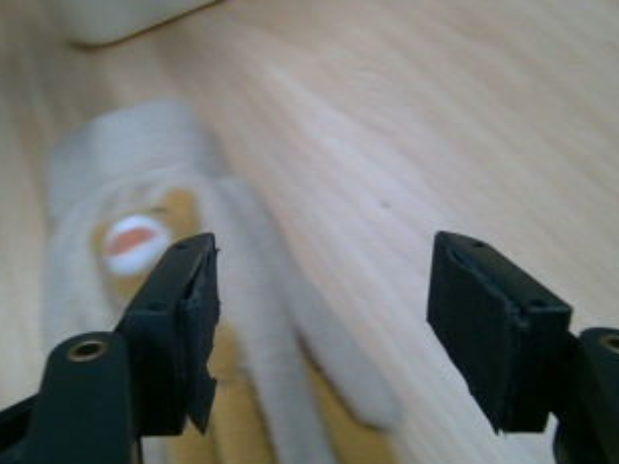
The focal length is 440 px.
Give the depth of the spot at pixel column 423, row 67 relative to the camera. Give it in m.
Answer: The spot at pixel column 423, row 67 sits about 0.265 m away.
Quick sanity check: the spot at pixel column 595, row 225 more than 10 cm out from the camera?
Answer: yes
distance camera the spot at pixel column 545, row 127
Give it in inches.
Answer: About 9.6 in from the camera.
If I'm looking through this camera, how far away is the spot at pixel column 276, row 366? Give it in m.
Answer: Around 0.151 m.
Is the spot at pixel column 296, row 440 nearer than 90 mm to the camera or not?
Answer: no
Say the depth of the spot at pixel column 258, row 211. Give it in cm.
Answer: Looks like 19.0 cm.
